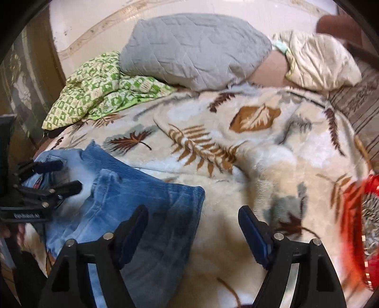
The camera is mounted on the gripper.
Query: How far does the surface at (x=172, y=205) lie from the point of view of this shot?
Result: about 14.4 centimeters
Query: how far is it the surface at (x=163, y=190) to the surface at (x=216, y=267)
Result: about 10.1 centimeters
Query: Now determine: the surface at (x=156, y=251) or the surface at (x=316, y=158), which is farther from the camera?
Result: the surface at (x=316, y=158)
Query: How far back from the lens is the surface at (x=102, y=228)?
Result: about 15.0 centimeters
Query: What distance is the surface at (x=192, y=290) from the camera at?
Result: about 10.7 centimeters
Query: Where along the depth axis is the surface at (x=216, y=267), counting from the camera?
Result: about 12.2 centimeters
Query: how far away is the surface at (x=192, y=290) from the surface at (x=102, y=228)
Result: about 13.1 centimeters
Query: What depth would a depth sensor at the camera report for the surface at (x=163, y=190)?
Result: about 15.5 centimeters
